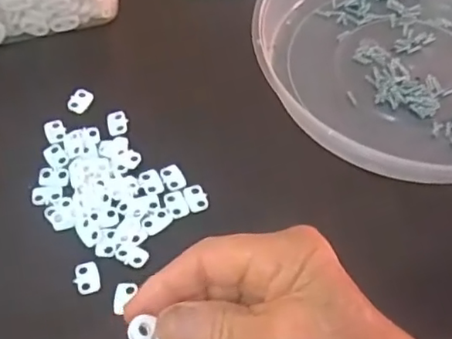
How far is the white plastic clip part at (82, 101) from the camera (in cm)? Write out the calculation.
Edges: (86, 89), (73, 112)
Physical size ≈ 1.8 cm
Size in pixels = √((86 − 73)² + (112 − 89)²) = 26 px
Focal length ≈ 590 px
Depth = focal length × physical size ÷ size in pixels = 590 × 1.8 ÷ 26 = 40.8 cm
